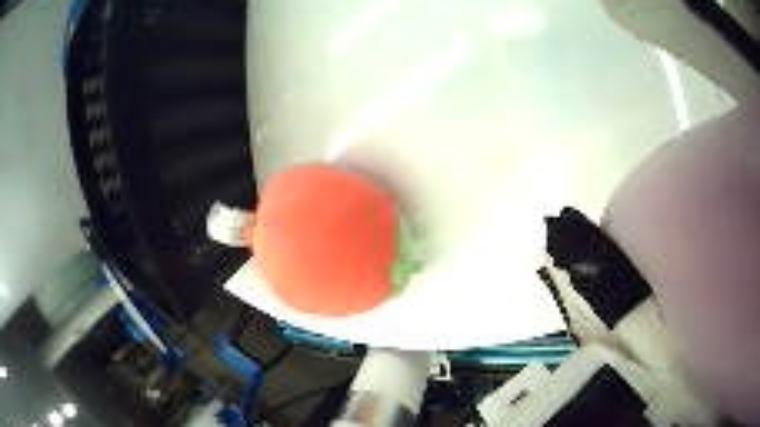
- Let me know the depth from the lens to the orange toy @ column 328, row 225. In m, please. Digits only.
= 0.140
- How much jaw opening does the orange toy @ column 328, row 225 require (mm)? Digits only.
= 90
